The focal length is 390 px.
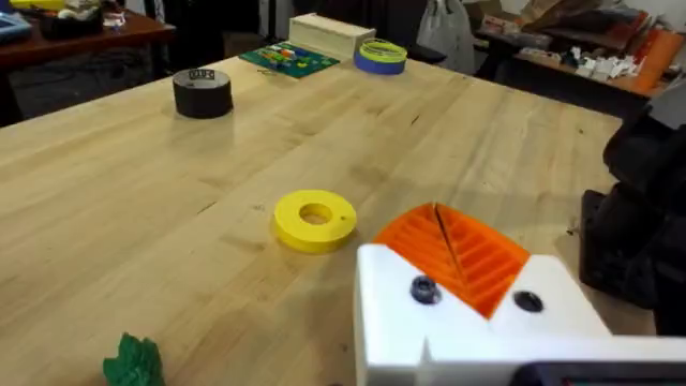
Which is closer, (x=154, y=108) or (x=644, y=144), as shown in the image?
(x=644, y=144)

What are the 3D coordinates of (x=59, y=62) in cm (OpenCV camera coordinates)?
(-210.4, -100.7, 292.6)

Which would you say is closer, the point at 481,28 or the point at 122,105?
the point at 122,105

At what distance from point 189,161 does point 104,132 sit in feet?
0.457

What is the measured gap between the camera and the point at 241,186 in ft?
1.550

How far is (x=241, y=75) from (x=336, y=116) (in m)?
0.232

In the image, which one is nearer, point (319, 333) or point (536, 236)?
point (319, 333)

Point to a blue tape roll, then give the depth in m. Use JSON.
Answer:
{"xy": [382, 56], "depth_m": 0.876}

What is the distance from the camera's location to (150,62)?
3.044 metres

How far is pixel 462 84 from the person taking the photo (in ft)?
2.913

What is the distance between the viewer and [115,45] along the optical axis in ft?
3.856

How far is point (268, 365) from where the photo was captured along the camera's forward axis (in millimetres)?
296

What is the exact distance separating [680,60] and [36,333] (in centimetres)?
221.8

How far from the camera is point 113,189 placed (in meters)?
0.439

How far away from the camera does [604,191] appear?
1.882 ft

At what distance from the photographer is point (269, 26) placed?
2745mm

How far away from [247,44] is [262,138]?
2.186 meters

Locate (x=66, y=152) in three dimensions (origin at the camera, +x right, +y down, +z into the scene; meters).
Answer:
(-0.338, -0.055, 0.484)
